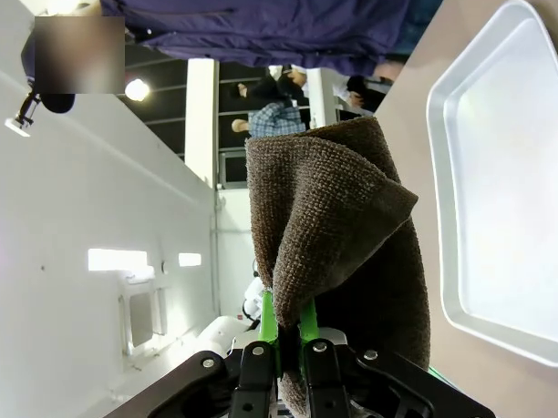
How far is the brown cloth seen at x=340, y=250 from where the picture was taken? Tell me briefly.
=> 11.8cm, roughly.
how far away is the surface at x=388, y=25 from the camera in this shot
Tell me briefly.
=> About 60.7cm from the camera.
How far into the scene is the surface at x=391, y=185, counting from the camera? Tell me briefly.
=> About 11.8cm.
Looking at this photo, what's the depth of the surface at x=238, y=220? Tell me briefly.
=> Roughly 599.6cm from the viewpoint.
